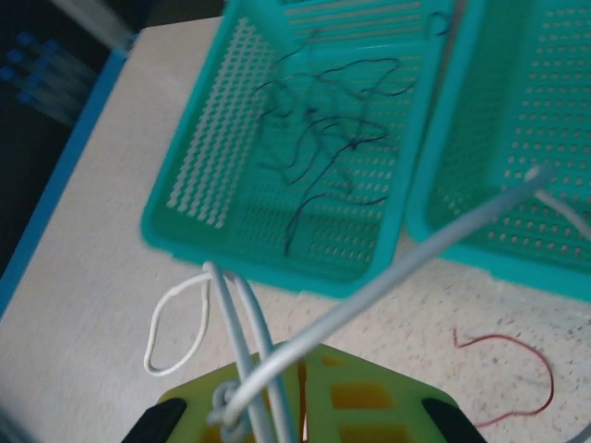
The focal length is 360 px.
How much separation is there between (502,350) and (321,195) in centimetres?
22.7

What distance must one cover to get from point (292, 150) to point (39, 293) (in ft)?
1.59

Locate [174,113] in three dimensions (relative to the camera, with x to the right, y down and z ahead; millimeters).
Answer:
(-200, -182, 585)

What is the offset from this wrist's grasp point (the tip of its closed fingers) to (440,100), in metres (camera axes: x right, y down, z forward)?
(0.106, -0.128, 0.176)

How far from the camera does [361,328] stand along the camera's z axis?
1.131 ft

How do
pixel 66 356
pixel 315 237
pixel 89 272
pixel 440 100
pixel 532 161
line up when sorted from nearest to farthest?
pixel 440 100
pixel 532 161
pixel 315 237
pixel 66 356
pixel 89 272

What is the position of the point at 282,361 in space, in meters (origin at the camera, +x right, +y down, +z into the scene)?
(-0.003, 0.027, 0.071)

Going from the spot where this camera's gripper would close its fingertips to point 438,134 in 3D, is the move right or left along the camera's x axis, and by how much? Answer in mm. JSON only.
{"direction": "right", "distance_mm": 102}

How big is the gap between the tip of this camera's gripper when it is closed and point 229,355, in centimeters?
33.2

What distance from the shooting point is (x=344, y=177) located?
402mm

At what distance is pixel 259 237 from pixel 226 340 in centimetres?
12.2

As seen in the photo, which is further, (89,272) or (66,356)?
(89,272)

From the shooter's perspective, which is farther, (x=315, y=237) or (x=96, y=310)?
(x=96, y=310)

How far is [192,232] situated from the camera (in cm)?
40.6

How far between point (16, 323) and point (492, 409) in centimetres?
68.9

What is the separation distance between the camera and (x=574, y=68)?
33.1 centimetres

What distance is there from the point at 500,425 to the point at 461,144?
220 mm

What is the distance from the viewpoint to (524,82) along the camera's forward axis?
0.35 m

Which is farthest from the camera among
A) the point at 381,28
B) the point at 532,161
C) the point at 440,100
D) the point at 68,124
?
the point at 68,124

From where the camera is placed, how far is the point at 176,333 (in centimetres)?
43.8

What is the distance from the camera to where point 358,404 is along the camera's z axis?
0.237 ft

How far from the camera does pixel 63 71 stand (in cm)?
69.2

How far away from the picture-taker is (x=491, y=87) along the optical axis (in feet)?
1.04

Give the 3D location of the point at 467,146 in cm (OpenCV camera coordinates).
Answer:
(14.0, -6.5, 29.5)

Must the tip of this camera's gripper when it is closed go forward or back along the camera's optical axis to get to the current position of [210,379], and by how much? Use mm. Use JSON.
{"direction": "back", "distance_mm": 23}

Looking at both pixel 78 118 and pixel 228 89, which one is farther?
pixel 78 118

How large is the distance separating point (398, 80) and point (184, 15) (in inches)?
17.79
